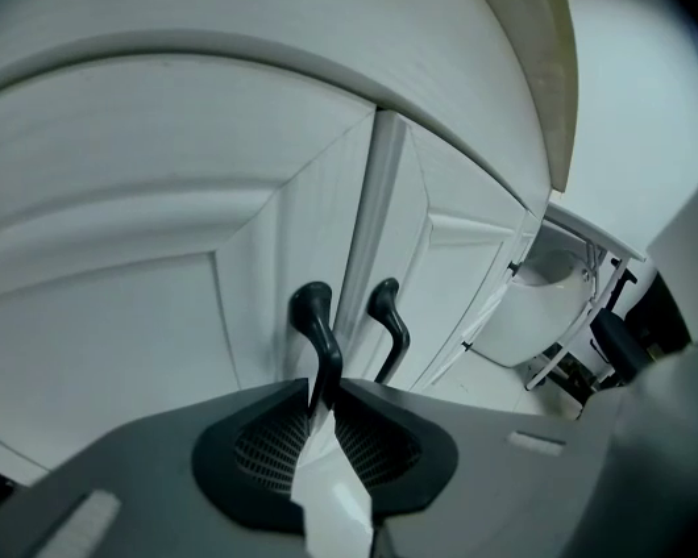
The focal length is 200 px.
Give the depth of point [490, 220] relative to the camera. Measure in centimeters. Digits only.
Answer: 15.8
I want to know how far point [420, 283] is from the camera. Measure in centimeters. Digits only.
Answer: 13.8
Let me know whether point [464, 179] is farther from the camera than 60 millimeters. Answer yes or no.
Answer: yes
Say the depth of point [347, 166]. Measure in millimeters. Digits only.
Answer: 69
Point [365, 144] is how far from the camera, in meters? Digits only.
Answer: 0.069
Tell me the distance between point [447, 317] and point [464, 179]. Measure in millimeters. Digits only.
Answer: 159
